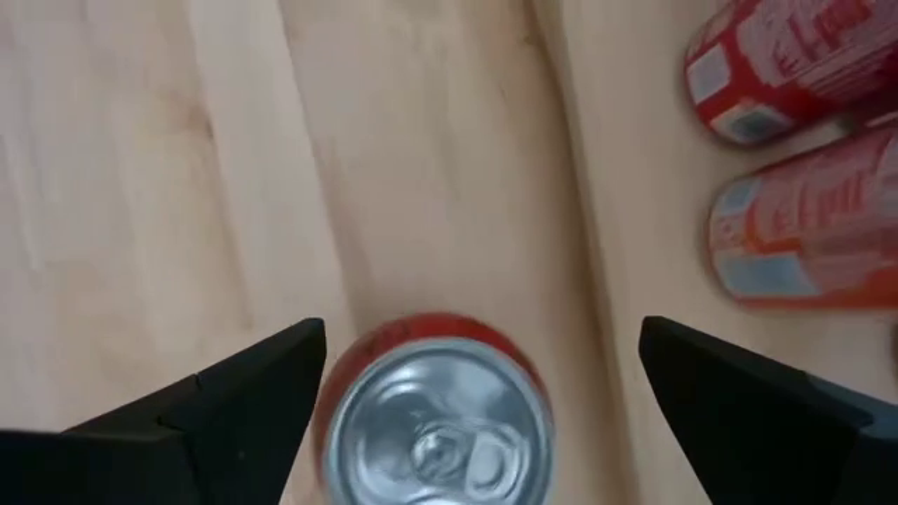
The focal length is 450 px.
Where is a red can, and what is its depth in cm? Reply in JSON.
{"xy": [803, 223], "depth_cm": 14.8}
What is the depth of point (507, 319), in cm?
23.1
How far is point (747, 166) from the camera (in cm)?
20.8
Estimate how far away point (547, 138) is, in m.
0.24
